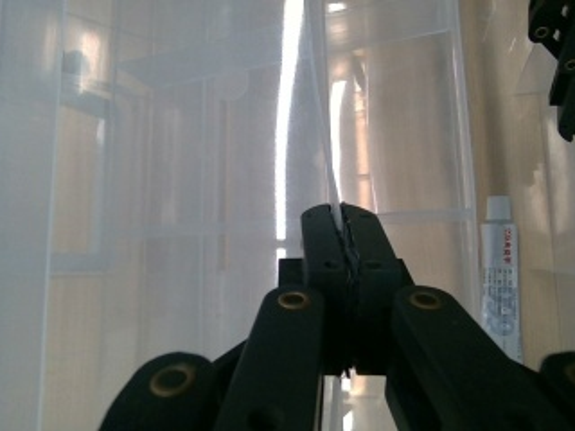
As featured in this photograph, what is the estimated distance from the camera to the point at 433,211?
10.93 inches

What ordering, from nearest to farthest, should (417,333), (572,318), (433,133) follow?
(417,333), (572,318), (433,133)

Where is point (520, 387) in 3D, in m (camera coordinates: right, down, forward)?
(0.031, 0.023, 0.051)

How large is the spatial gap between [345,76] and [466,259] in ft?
0.55

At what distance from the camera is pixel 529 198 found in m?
0.26

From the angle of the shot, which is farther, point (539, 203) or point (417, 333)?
point (539, 203)

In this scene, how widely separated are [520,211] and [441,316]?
23.2 centimetres

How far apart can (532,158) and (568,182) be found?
26 mm

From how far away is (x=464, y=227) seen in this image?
26.9cm

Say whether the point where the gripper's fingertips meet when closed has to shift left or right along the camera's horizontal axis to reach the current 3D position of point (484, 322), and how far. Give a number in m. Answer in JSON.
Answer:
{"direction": "right", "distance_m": 0.114}

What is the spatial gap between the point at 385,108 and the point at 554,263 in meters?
0.16

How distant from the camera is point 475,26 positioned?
280 millimetres

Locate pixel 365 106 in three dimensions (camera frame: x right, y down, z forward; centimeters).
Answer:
(6.1, -8.5, 30.3)

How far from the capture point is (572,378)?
2.18 inches

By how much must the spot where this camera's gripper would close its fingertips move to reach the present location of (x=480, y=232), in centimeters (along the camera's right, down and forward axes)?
(12.1, 1.0, 15.4)

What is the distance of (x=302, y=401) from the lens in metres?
0.05

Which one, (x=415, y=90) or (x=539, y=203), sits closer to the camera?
(x=539, y=203)

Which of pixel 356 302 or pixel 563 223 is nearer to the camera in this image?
pixel 356 302

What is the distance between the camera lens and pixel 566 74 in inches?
7.12

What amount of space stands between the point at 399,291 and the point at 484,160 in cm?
23.3

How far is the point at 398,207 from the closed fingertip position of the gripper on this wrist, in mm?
189

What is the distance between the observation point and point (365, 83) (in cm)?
30.5

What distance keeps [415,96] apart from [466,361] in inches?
10.57

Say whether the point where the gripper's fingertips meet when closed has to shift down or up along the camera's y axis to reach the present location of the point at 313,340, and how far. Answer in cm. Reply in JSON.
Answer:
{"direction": "down", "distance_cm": 1.8}

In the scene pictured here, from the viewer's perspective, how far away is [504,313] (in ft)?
0.80

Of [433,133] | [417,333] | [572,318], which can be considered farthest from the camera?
[433,133]

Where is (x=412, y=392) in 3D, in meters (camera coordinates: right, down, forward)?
(0.022, 0.032, 0.069)
